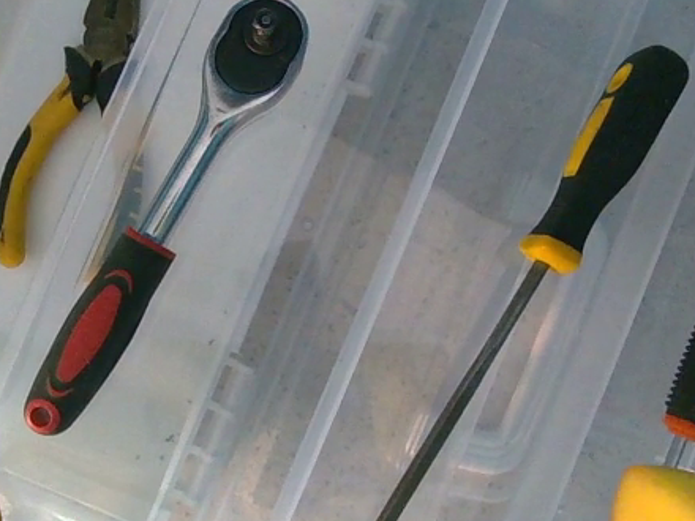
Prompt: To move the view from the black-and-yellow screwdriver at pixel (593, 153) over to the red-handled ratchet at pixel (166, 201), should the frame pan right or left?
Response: left

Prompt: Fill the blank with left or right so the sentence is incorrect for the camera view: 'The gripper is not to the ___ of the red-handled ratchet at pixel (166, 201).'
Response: right

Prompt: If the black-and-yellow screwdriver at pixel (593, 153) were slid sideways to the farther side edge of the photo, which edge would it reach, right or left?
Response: left

